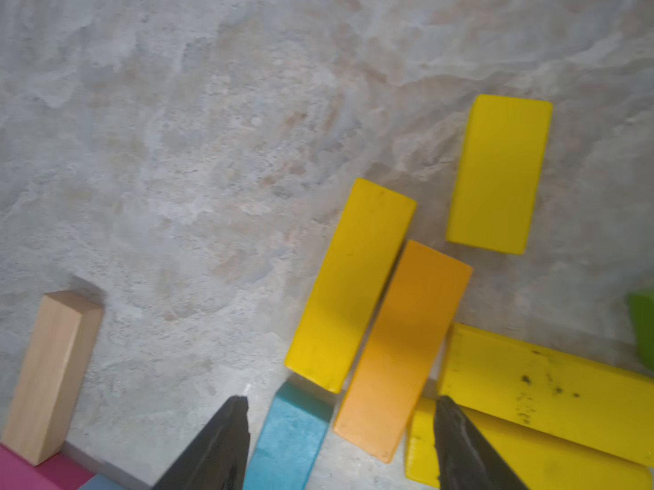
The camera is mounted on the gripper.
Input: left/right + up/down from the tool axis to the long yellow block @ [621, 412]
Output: right by 0.115 m, then down by 0.026 m
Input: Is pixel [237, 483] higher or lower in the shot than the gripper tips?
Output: lower
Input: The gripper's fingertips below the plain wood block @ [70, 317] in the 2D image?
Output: yes
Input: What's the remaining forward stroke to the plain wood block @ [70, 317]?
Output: 0.071 m
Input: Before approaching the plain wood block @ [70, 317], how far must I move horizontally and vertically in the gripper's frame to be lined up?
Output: left by 0.153 m, then down by 0.027 m
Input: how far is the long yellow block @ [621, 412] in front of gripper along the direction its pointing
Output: 0.018 m
